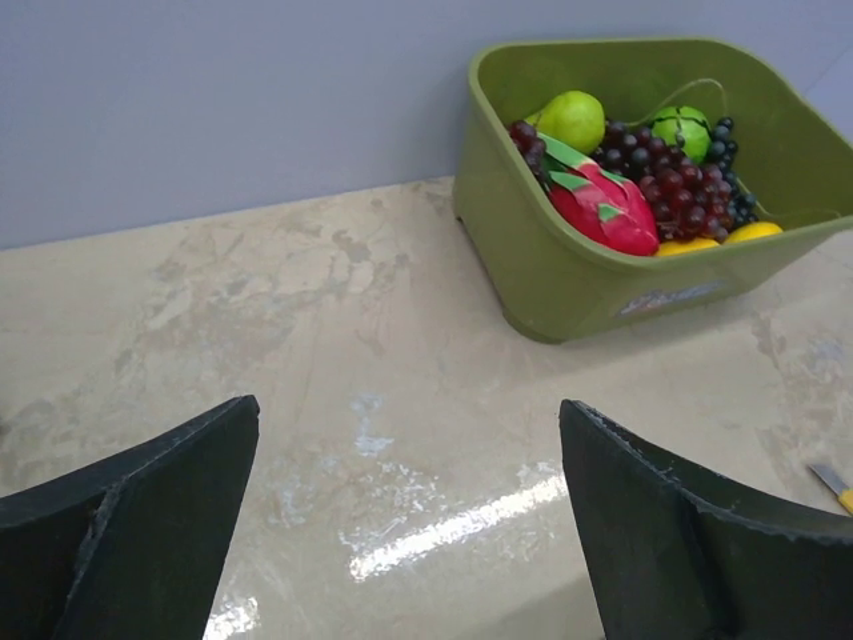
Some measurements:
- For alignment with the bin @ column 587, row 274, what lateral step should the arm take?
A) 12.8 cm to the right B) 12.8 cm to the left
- A
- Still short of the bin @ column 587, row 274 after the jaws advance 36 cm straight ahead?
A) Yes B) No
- B
